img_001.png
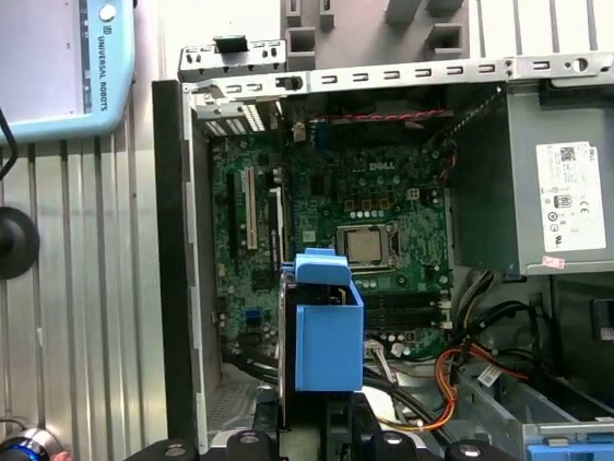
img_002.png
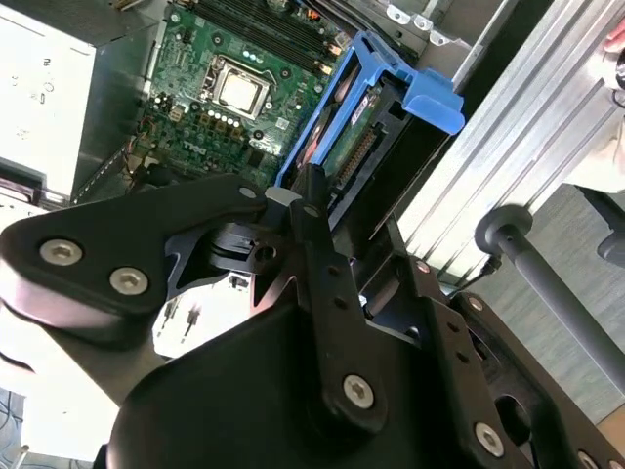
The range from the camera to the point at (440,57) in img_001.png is 44 cm.
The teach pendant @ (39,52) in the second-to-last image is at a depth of 46 cm.
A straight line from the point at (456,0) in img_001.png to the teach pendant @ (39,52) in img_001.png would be 45 cm long.
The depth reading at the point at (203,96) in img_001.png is 35 cm.
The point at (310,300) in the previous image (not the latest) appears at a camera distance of 13 cm.
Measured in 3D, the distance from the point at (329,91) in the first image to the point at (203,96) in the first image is 11 cm.
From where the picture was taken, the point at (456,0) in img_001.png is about 46 cm away.
